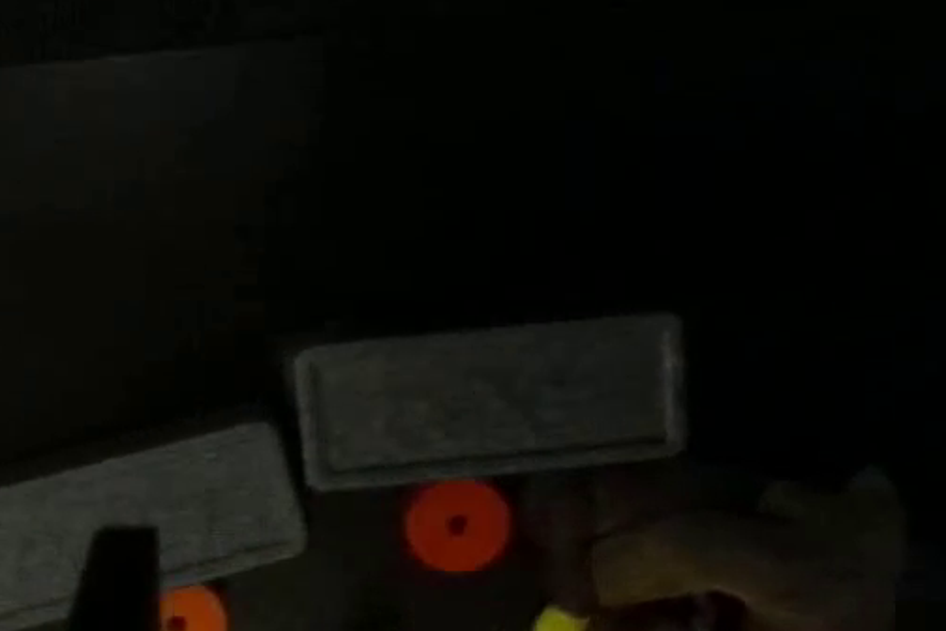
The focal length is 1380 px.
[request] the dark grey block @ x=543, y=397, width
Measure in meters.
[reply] I'd estimate 0.047 meters.
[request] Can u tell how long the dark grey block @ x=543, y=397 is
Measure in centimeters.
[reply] Somewhere around 12.2 centimeters.
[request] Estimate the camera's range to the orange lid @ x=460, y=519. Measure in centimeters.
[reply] The camera is 47.5 centimeters from the orange lid @ x=460, y=519.
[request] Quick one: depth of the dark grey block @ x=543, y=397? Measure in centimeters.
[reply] 44.3 centimeters, roughly.
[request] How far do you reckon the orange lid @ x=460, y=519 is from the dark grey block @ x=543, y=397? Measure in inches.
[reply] Close to 2.3 inches.
